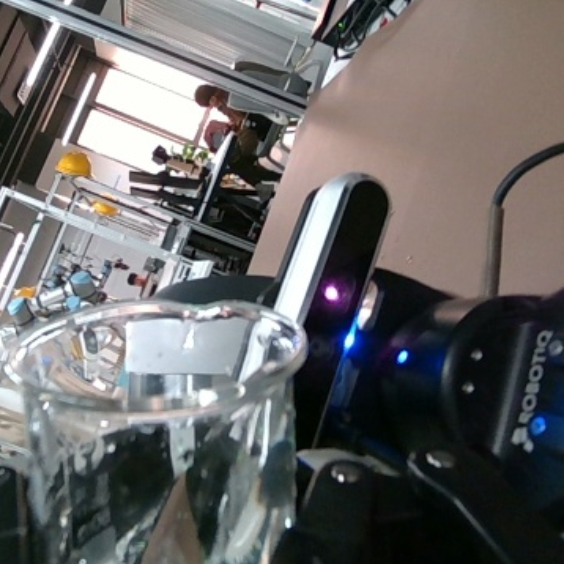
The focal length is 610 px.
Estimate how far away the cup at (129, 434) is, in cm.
10.9
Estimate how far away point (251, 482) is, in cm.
10.6
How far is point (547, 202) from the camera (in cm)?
38.5
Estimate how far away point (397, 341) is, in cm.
22.4
